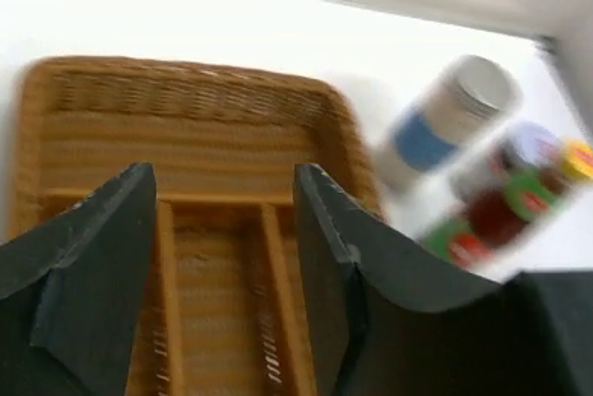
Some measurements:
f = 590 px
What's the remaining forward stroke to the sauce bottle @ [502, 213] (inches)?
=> 6.0 in
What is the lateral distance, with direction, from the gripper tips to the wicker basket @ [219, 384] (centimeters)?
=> 1.1 cm left
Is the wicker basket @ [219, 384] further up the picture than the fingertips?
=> no
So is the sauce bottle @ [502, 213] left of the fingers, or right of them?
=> right
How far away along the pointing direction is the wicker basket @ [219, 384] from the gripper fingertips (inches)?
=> 1.4 in
